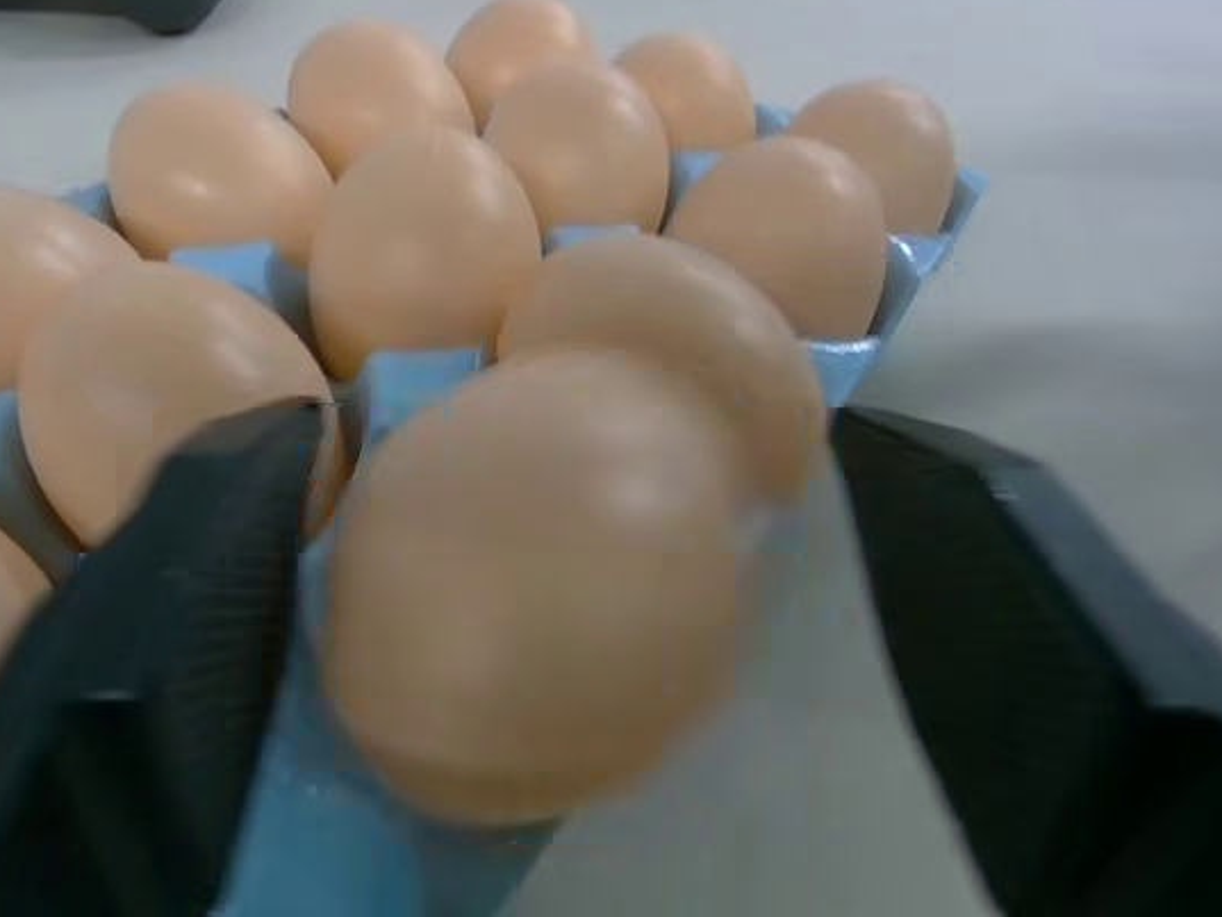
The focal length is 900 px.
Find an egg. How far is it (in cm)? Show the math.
Position in the image: (428, 246)
Opposite edges: (311, 270), (532, 216)
Size in pixels = sqrt((532 - 311)**2 + (270 - 216)**2) = 228 px
Real size ~ 4.0 cm
Distance from the camera = focal length * real size / size in pixels = 900 * 4.0 / 228 = 15.8 cm
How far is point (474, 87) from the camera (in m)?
0.221
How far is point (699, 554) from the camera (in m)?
0.083
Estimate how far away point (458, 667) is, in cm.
7.6
